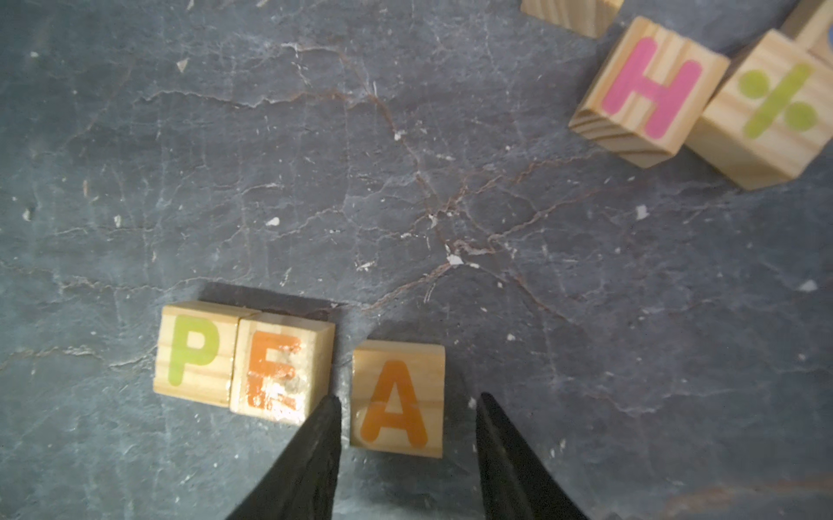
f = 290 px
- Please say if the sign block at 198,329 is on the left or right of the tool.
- I'd say left.
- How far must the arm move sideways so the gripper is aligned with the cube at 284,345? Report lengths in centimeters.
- Best guess: 4 cm left.
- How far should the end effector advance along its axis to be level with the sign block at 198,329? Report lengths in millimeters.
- Around 17 mm to go.
